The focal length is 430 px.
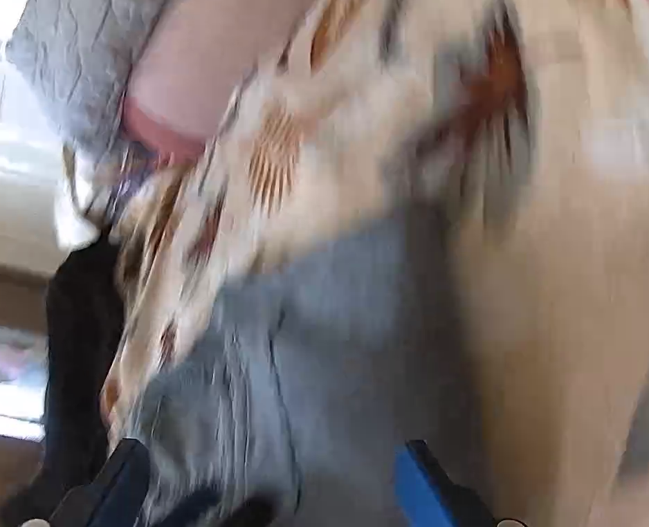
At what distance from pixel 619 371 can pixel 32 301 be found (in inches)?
61.28

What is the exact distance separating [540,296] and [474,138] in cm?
9.9

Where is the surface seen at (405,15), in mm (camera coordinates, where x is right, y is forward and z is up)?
(71, 302, 203)

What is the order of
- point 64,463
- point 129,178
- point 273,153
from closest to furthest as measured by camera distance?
point 273,153 < point 64,463 < point 129,178

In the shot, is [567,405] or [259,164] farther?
[259,164]

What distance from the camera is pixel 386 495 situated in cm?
17.1

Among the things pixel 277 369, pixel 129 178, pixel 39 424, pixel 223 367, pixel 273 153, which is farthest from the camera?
pixel 39 424

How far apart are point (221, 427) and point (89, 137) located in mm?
654

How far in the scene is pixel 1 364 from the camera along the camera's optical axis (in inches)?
40.95

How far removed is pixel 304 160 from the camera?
35.7cm

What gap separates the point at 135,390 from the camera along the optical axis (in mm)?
547

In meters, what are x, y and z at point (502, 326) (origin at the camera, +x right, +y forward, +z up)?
(0.078, 0.173, -0.025)

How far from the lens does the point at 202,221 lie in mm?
554

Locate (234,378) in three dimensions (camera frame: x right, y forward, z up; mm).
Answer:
(-66, 306, -86)

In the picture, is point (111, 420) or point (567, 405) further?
point (111, 420)

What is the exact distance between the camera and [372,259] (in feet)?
0.756

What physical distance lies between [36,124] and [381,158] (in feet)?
3.444

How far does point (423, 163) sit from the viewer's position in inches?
9.75

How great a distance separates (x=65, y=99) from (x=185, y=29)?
26.0 cm

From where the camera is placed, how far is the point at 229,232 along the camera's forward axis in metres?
0.461

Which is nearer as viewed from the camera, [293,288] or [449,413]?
[449,413]

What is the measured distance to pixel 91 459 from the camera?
2.070ft

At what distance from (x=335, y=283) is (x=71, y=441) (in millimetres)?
675
